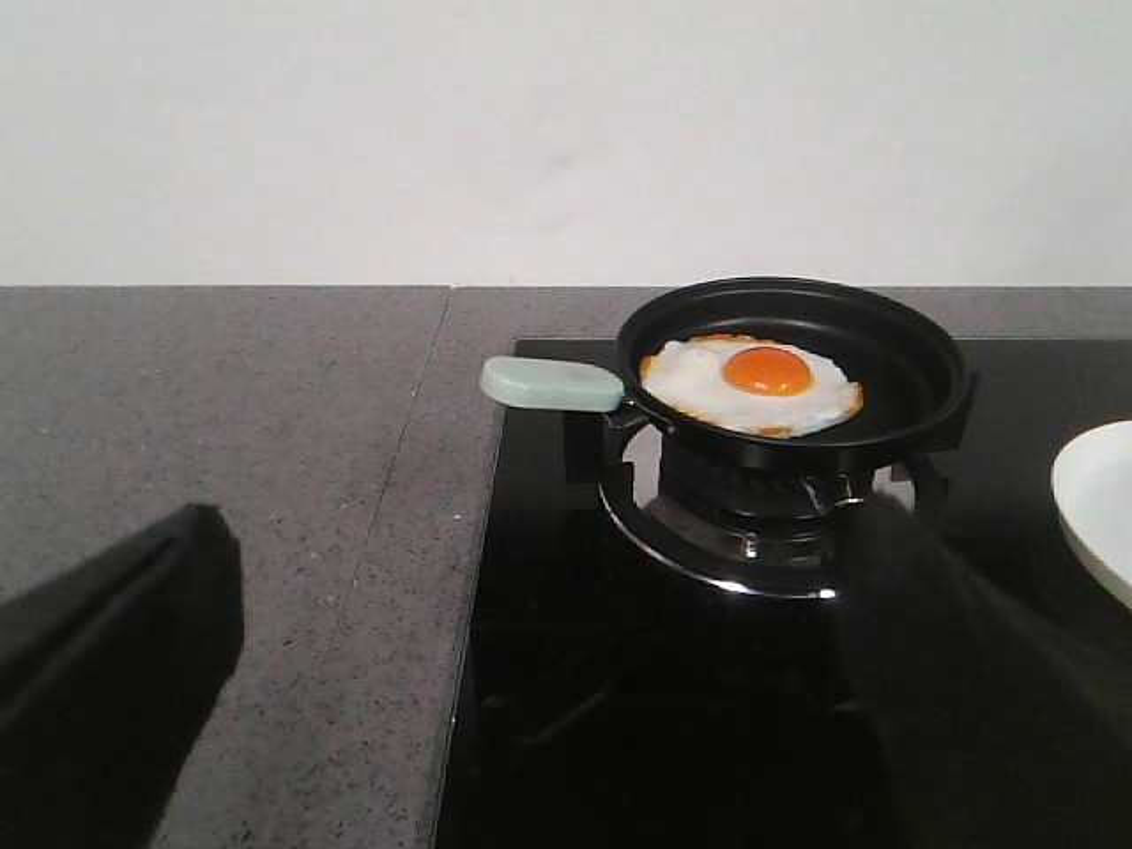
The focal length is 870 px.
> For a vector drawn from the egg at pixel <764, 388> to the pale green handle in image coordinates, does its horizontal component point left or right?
left
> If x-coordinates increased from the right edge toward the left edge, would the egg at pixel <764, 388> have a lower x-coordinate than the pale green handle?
yes
